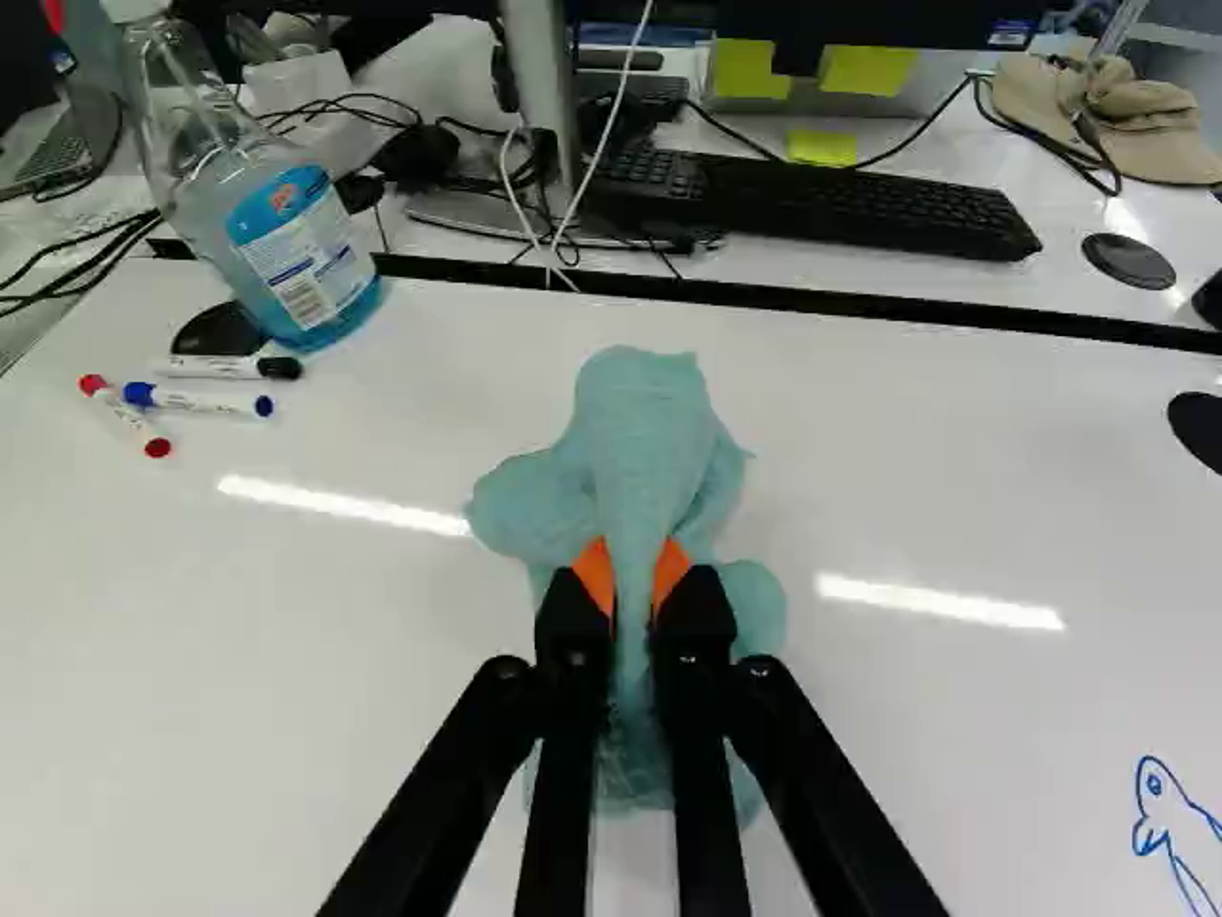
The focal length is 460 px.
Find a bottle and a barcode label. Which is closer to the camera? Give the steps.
Bottle: pixel (256, 209), depth ≈ 30.3 cm
Barcode label: pixel (302, 297), depth ≈ 35.1 cm
Comparison: 30.3 < 35.1
Answer: bottle
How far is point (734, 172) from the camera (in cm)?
47.0
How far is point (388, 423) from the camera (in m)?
0.345
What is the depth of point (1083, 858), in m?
0.206
